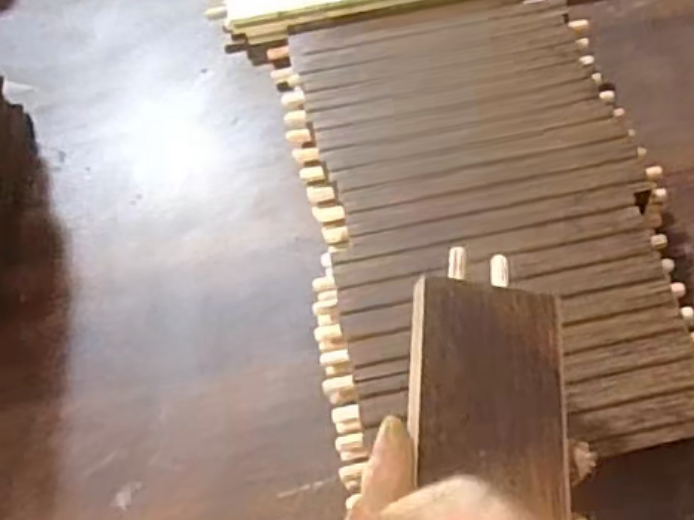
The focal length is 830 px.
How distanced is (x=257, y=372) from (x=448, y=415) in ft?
0.69

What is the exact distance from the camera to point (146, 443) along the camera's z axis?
51.1 cm

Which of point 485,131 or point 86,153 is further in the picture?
point 86,153

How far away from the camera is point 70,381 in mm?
530

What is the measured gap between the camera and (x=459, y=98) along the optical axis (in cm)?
51.0

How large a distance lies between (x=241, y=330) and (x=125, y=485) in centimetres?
10.9

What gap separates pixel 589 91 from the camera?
496mm

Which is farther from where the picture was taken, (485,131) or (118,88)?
(118,88)

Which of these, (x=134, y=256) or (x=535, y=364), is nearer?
(x=535, y=364)

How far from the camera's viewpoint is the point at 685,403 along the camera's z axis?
1.332ft

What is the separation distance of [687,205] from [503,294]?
214mm

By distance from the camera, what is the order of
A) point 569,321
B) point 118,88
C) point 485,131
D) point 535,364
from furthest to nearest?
point 118,88, point 485,131, point 569,321, point 535,364

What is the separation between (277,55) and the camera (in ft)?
1.97

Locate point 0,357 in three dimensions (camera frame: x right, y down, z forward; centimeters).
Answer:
(-21.2, 5.8, 53.9)

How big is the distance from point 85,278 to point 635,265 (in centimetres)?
34.4

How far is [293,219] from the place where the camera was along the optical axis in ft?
1.84

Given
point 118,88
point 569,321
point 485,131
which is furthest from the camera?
point 118,88

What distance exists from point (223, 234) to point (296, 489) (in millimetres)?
172

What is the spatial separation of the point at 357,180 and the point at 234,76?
17.5 cm

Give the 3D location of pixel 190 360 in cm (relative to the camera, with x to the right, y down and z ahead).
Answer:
(-9.5, 6.0, 53.2)

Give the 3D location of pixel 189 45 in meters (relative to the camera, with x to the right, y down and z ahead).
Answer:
(-0.118, -0.163, 0.627)

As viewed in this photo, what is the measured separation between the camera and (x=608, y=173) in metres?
0.47

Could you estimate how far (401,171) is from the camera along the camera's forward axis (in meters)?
0.49
